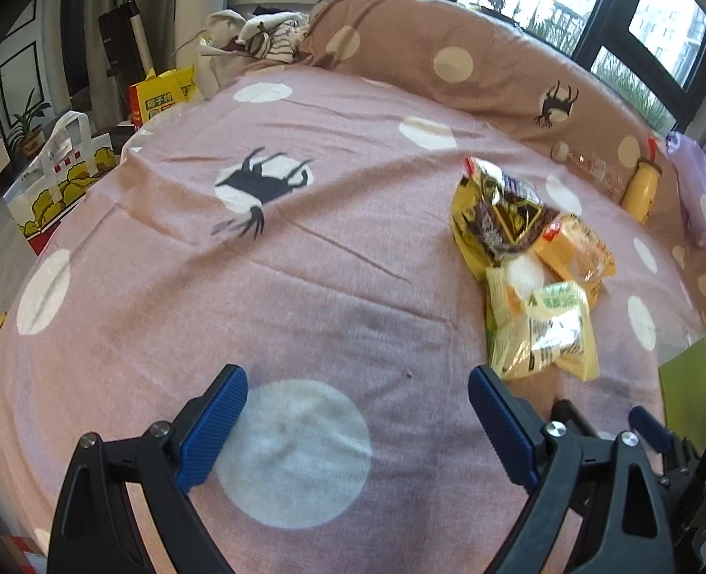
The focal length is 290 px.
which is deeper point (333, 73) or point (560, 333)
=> point (333, 73)
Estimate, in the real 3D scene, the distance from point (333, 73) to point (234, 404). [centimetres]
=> 46
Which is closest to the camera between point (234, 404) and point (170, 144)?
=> point (234, 404)
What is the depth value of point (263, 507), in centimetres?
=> 9
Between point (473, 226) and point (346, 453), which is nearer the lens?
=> point (346, 453)
